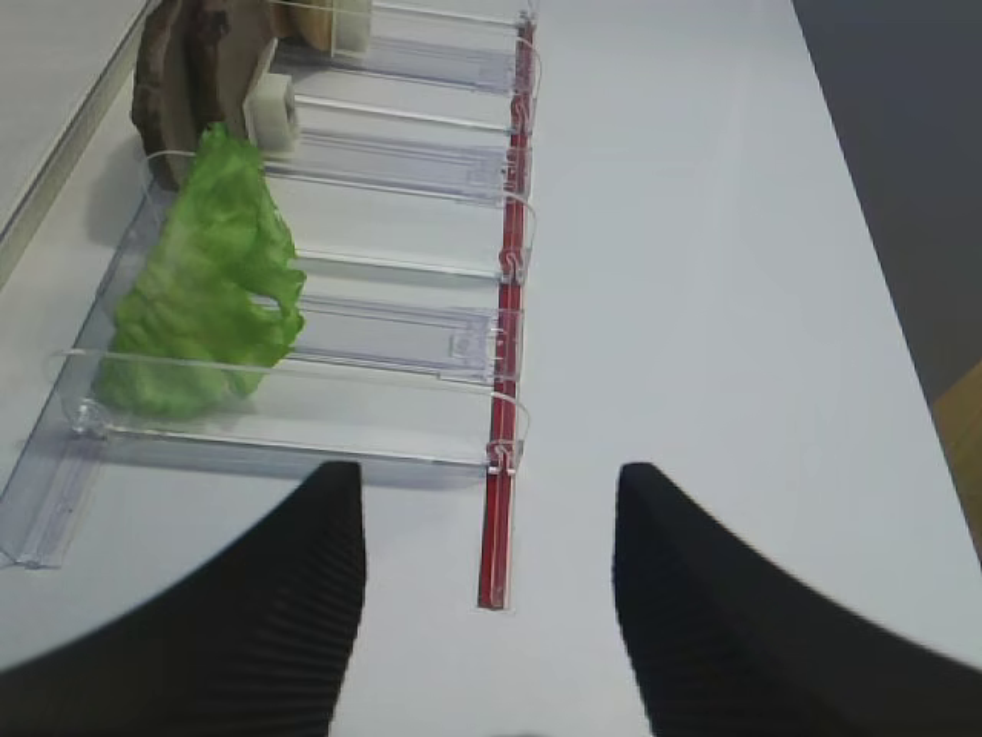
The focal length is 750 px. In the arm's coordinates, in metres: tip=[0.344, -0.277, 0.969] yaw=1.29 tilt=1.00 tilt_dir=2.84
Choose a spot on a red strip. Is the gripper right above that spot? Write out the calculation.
Red strip: pixel (496, 545)
Going straight down, the gripper lands at: (468, 705)
Offset right in the image ≈ 0.010 m
Offset up in the image ≈ 0.057 m
Image right, in the arm's axes = (cos(yaw), sin(yaw)) = (cos(1.29), sin(1.29)) = (0.277, 0.961)
Image up, in the arm's axes = (-sin(yaw), cos(yaw)) = (-0.961, 0.277)
Move = offset right · image right + offset up · image up = 0.010 · (0.277, 0.961) + 0.057 · (-0.961, 0.277) = (-0.052, 0.025) m
New position = tip + move = (0.344, -0.277) + (-0.052, 0.025) = (0.292, -0.252) m
Distance to move = √((-0.052)² + 0.025²) = 0.058 m
Lined up (within 0.02 m)? 0.058 ≥ 0.02, so no
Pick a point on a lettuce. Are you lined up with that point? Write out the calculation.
Lettuce: pixel (195, 306)
Going straight down, the gripper lands at: (468, 705)
Offset right in the image ≈ -0.108 m
Offset up in the image ≈ 0.128 m
Image right, in the arm's axes = (cos(yaw), sin(yaw)) = (cos(1.29), sin(1.29)) = (0.277, 0.961)
Image up, in the arm's axes = (-sin(yaw), cos(yaw)) = (-0.961, 0.277)
Move = offset right · image right + offset up · image up = -0.108 · (0.277, 0.961) + 0.128 · (-0.961, 0.277) = (-0.153, -0.068) m
New position = tip + move = (0.344, -0.277) + (-0.153, -0.068) = (0.191, -0.345) m
Distance to move = √((-0.153)² + (-0.068)²) = 0.167 m
Lined up (within 0.02 m)? 0.167 ≥ 0.02, so no
